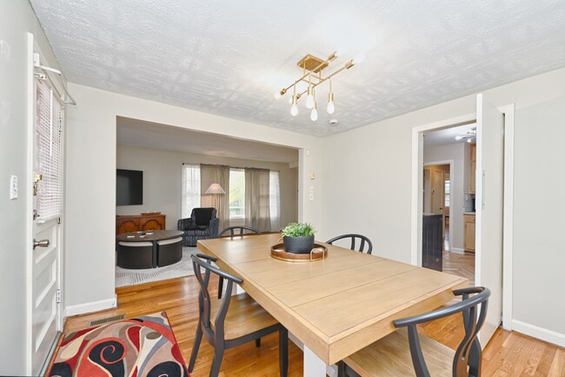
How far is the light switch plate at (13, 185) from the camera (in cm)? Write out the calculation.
Edges: (14, 175), (13, 199)
Physical span ≈ 11.5 cm
Span in pixels = √((14 − 13)² + (199 − 175)²) = 24 px
Focal length ≈ 240 px
Depth = focal length × physical span / span in pixels = 240 × 11.5 / 24 = 115.0 cm
